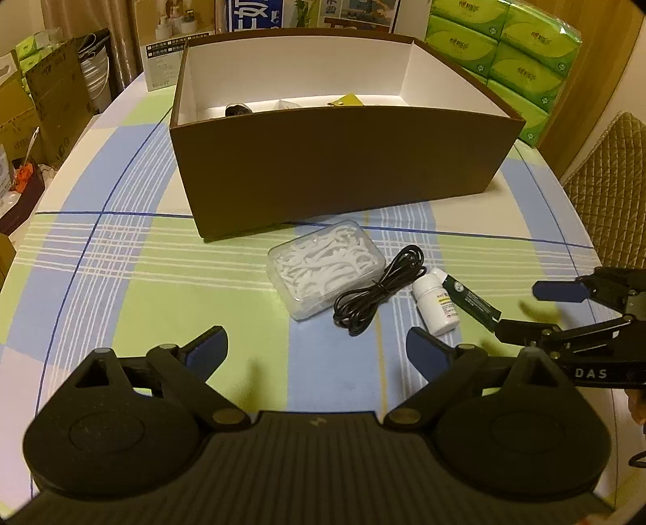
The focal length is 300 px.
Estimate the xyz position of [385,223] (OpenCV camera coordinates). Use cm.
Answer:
(6.7, -3.3, 29.2)

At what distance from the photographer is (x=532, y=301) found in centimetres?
25.6

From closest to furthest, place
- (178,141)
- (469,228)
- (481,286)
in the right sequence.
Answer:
(178,141) → (481,286) → (469,228)

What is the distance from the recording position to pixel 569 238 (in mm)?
316

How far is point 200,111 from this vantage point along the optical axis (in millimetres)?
372

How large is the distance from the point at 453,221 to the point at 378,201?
0.090 metres

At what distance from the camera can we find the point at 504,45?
1.082ft

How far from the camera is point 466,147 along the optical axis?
254 mm

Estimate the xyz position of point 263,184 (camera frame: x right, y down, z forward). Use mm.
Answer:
(-42, -56, 226)

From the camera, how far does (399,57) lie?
0.384 meters

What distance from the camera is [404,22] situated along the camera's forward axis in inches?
15.92

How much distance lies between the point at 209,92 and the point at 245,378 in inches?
14.42

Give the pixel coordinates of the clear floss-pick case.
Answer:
(325, 269)

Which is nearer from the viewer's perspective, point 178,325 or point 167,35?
point 178,325

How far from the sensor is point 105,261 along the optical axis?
235 millimetres

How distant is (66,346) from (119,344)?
0.060 m

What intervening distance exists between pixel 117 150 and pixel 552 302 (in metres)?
0.568

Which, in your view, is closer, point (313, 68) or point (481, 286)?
point (481, 286)
